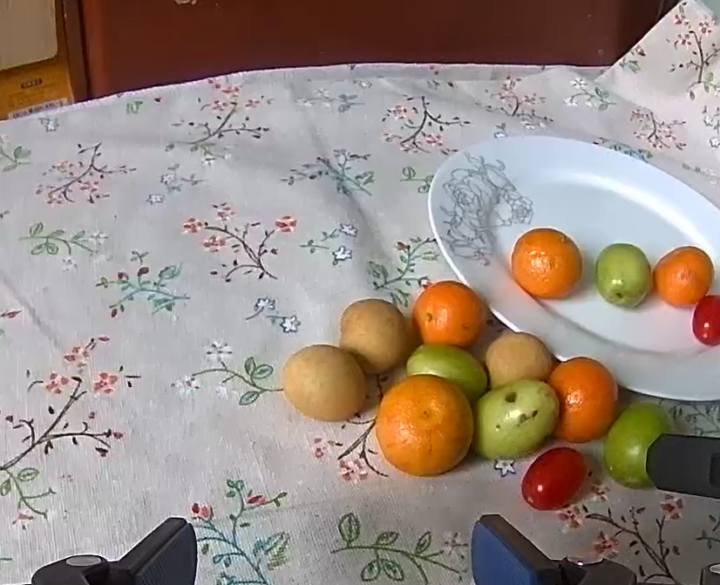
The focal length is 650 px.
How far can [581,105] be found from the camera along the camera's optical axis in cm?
46.0

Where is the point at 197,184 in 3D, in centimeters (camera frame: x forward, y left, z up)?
(34.0, 8.7, 5.9)

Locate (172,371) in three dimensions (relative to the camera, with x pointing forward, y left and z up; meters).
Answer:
(0.248, 0.074, -0.030)

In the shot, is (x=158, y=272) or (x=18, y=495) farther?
(x=158, y=272)

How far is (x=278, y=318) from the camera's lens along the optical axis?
0.902ft

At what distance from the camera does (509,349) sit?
0.246 metres

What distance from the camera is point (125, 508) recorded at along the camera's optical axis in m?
0.201

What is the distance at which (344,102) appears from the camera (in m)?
0.401

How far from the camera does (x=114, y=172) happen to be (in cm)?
34.3

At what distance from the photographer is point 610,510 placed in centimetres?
22.2

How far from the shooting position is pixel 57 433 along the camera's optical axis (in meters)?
0.219

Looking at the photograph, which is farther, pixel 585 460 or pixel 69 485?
pixel 585 460

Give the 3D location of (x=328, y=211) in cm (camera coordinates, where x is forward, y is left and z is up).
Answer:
(32.7, 1.6, 4.1)

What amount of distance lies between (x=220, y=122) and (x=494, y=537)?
0.321 m

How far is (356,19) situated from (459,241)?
199 millimetres

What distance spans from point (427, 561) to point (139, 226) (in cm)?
21.1

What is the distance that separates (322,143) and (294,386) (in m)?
0.194

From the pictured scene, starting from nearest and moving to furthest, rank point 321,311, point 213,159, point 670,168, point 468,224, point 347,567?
point 347,567, point 321,311, point 468,224, point 213,159, point 670,168

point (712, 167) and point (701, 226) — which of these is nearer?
point (701, 226)

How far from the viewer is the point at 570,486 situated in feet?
0.707

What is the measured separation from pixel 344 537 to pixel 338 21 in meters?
0.333

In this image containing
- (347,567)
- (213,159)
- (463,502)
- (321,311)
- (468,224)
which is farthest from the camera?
(213,159)

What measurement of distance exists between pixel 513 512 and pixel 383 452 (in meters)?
0.052
